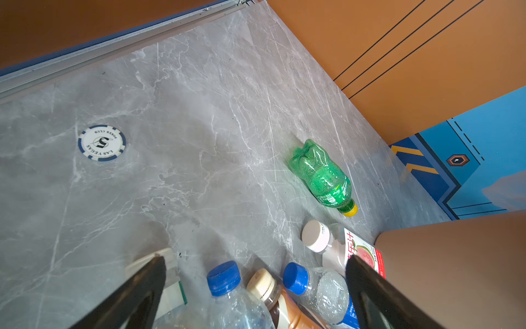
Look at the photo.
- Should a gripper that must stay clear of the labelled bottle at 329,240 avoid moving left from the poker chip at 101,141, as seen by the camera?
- No
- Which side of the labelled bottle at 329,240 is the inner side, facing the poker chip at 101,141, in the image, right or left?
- Left
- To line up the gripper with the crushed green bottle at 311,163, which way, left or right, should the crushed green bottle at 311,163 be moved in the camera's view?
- Left
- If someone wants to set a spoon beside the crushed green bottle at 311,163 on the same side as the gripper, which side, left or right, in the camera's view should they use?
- Left
